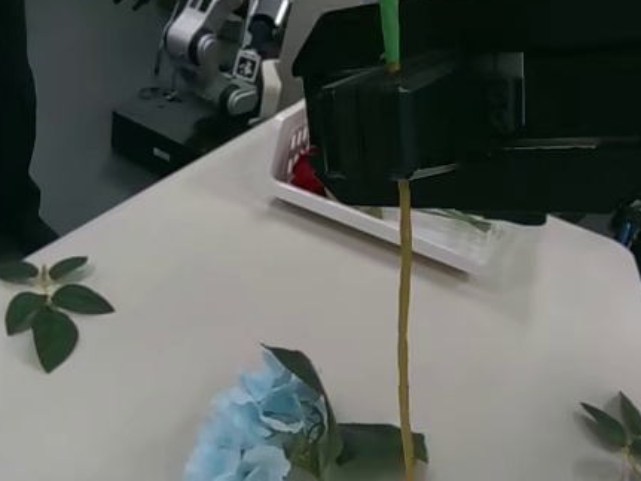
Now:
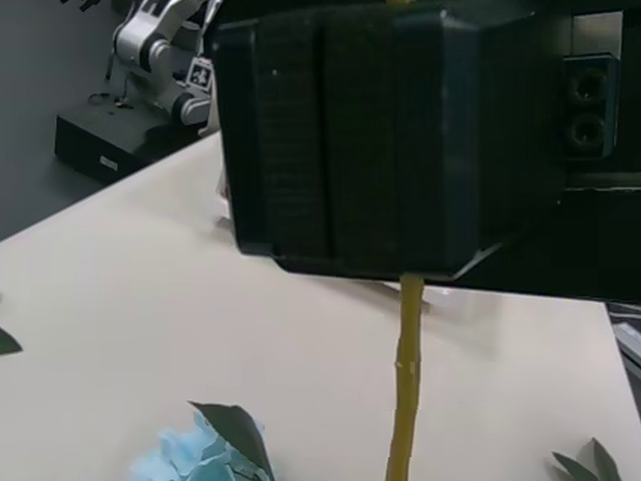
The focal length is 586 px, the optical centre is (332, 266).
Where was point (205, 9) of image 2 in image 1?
[249, 2]
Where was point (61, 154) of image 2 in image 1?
[117, 147]
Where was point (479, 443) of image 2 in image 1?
[512, 393]
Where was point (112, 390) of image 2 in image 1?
[191, 344]
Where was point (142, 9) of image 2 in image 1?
[189, 5]
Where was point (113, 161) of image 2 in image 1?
[166, 152]
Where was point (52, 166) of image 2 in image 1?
[109, 158]
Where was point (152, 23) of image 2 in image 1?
[199, 18]
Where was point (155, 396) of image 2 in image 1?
[226, 349]
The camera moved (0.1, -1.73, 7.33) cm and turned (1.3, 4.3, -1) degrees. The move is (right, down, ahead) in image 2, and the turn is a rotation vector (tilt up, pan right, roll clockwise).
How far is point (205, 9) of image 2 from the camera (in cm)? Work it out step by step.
Match in image 1: (249, 2)
Lens distortion: small
With the camera's turn undone = (249, 2) rotated by (-1.3, -4.3, 1) degrees = (209, 13)
Shift in x = 209 - 205 = 4 px, too small to triangulate
Estimated depth: about 230.0 cm
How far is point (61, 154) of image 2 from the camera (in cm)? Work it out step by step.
Match in image 1: (117, 147)
Lens distortion: small
With the camera's turn undone = (117, 147) rotated by (-1.3, -4.3, 1) degrees = (69, 153)
Shift in x = 69 - 61 = 8 px, too small to triangulate
Estimated depth: about 234.1 cm
